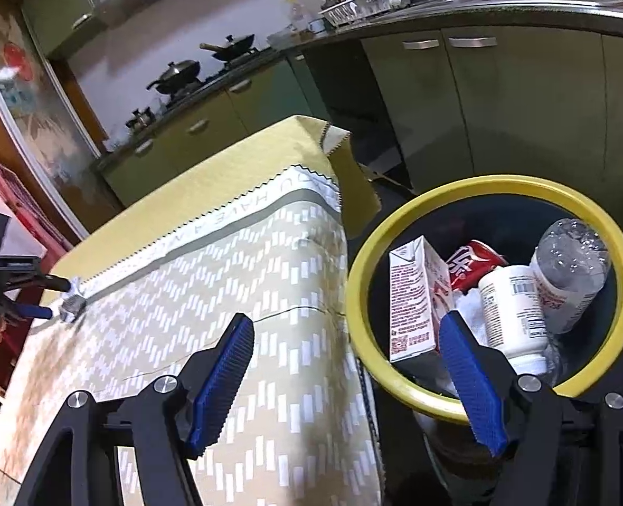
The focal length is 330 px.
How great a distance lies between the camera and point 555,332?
0.745 ft

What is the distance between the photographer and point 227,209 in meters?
0.368

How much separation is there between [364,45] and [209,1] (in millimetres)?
1601

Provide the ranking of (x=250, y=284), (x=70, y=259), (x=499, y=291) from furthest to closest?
1. (x=70, y=259)
2. (x=250, y=284)
3. (x=499, y=291)

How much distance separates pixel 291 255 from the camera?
24.7 cm

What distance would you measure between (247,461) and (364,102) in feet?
4.265

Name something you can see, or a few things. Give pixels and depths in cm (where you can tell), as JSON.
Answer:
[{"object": "carton", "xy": [411, 297], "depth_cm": 24.8}, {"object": "yellow-rimmed trash bin", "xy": [620, 260]}, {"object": "tablecloth", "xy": [218, 286], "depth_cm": 26.3}, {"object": "red can", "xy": [472, 263], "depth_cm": 28.1}]

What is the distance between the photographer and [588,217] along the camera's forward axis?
19.7cm

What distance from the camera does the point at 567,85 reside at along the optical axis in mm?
386

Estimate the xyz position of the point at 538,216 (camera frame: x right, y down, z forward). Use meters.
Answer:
(0.216, -0.033, 0.255)

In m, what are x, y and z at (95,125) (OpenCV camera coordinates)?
(-1.529, -0.855, 1.768)

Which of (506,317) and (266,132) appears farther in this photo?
(266,132)

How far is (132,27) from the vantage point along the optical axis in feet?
5.201

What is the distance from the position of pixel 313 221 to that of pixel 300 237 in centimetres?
2.7

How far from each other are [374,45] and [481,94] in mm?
437

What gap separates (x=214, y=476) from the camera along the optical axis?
0.140 meters

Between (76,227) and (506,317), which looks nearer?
(506,317)

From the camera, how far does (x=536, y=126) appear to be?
1.718 ft
